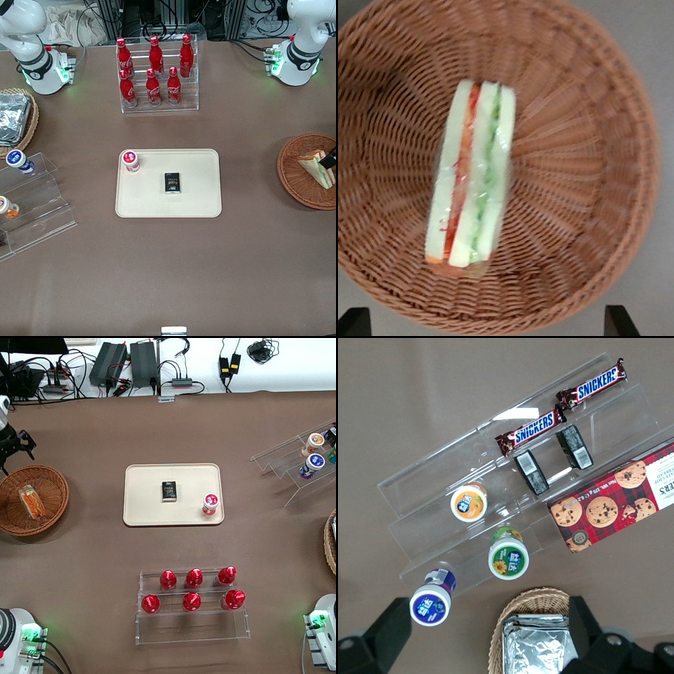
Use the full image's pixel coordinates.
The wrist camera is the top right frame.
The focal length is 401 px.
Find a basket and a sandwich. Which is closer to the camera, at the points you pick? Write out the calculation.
Basket: pixel (582, 135), depth ~ 34.5 cm
Sandwich: pixel (472, 173), depth ~ 28.5 cm
Depths: 28.5 < 34.5
Answer: sandwich
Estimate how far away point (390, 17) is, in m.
0.293
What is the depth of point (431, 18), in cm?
30.7
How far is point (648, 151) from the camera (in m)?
0.300
